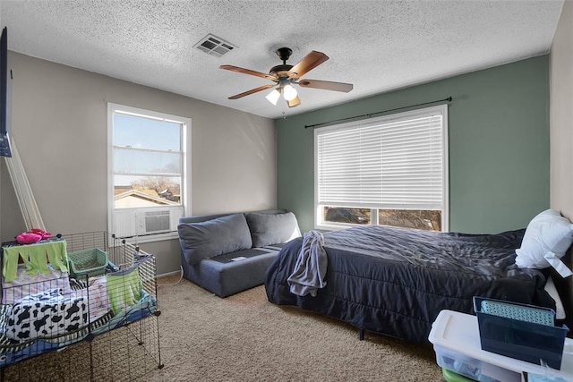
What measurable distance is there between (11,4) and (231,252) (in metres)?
3.07

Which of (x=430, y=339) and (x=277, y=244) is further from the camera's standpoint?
(x=277, y=244)

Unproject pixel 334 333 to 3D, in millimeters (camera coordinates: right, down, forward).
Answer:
(410, 1220, 2289)

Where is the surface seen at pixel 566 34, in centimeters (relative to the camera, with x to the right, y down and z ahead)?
(199, -111, 190)

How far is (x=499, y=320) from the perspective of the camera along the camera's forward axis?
3.53 feet

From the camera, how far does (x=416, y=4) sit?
2012mm

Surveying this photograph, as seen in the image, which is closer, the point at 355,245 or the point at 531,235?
the point at 531,235

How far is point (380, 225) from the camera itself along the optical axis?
3.70 meters

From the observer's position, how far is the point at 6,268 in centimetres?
195

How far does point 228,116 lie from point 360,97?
7.04 ft

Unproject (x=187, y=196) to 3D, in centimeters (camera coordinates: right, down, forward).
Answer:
(-147, 8, 396)

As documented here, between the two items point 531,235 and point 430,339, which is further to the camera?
point 531,235

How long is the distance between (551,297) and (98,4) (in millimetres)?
3579

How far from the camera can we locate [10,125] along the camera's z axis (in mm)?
2547

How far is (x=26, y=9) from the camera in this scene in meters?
2.03

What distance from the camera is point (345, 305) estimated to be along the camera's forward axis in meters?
2.28

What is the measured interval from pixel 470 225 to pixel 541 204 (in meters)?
0.68

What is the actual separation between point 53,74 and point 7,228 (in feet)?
5.39

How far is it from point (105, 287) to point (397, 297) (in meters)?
2.02

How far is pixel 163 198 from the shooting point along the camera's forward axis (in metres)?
3.84

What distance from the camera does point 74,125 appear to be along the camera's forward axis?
2988 millimetres

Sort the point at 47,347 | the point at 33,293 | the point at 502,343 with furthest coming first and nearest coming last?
1. the point at 33,293
2. the point at 47,347
3. the point at 502,343

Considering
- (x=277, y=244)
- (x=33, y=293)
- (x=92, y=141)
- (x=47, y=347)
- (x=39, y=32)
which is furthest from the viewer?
(x=277, y=244)
